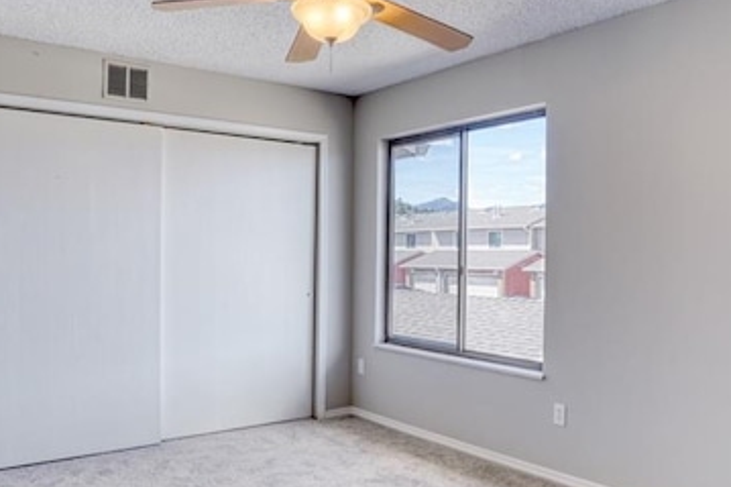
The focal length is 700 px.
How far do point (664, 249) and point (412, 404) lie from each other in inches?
83.7

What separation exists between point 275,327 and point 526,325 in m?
1.90

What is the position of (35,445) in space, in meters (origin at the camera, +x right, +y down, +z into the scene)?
(-1.93, 1.18, 4.07)

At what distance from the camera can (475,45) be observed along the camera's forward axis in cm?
411

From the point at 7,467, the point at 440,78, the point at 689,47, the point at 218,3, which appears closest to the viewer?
the point at 218,3

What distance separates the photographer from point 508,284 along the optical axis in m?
4.32

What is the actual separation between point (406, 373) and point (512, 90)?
6.67ft

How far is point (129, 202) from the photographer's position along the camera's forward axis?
14.6 feet

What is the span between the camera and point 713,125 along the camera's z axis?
3207 mm

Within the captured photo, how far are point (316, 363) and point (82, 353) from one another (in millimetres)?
1722

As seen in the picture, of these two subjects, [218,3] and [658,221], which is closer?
[218,3]

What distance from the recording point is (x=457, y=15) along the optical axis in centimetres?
357

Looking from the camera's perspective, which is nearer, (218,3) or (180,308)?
(218,3)

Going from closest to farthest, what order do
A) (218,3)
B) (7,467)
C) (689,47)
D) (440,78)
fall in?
(218,3) < (689,47) < (7,467) < (440,78)

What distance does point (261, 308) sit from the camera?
508cm

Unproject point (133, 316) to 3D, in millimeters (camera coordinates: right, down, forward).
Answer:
(-1476, 468, 4445)

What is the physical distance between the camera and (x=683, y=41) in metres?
3.33

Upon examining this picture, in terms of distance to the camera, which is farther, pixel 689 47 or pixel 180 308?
pixel 180 308

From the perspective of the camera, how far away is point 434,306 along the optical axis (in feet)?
15.9

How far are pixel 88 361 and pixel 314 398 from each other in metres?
1.72

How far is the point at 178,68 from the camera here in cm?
458

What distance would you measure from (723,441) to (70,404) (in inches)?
140

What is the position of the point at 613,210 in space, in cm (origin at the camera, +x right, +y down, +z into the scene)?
(127, -17, 360)
